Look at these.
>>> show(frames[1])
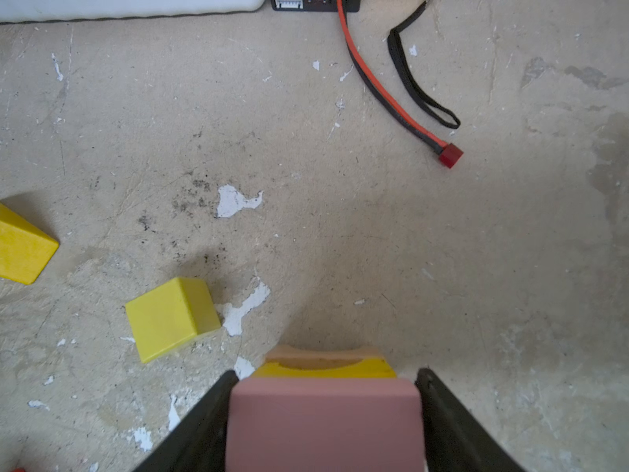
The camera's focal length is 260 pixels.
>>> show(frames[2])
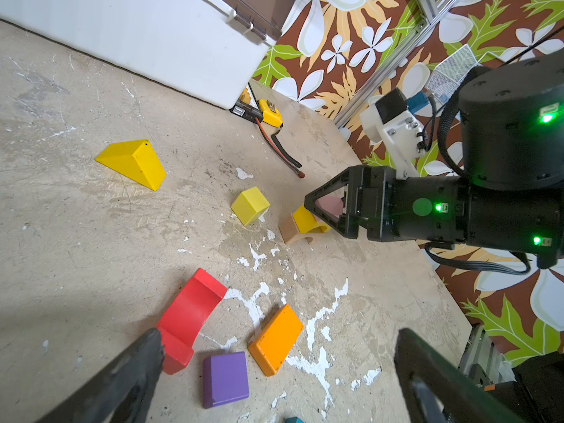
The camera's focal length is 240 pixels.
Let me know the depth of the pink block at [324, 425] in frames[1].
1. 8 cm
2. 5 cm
1.
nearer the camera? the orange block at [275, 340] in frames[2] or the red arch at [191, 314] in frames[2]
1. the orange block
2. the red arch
2.
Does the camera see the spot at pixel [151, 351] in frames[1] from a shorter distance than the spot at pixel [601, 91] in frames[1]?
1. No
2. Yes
2.
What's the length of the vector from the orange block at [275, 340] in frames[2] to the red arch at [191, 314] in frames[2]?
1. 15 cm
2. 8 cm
2.
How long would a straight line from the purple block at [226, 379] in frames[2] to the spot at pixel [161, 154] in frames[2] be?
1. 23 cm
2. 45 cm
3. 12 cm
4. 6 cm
1.
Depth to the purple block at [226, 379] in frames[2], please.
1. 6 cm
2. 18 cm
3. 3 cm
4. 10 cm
2.
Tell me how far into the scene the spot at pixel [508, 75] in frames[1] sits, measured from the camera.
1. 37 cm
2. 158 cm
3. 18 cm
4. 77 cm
3.
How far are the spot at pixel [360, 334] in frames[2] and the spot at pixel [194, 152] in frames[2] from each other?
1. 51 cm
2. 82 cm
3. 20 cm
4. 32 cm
4.
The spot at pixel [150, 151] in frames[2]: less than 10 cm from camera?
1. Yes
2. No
2.
